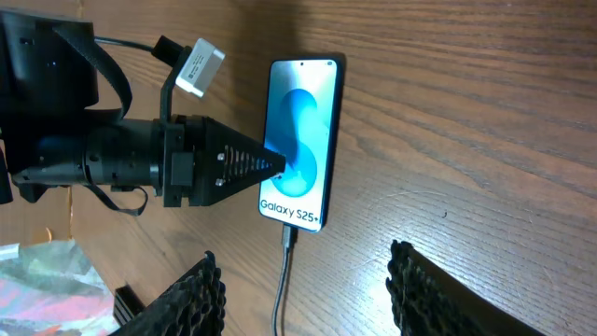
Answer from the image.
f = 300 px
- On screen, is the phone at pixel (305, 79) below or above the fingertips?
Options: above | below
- above
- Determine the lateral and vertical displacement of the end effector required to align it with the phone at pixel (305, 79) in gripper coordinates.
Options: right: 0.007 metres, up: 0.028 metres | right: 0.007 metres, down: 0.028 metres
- right: 0.007 metres, up: 0.028 metres
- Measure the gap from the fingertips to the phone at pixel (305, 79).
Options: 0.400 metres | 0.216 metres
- 0.216 metres
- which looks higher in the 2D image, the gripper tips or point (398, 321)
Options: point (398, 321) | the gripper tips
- the gripper tips
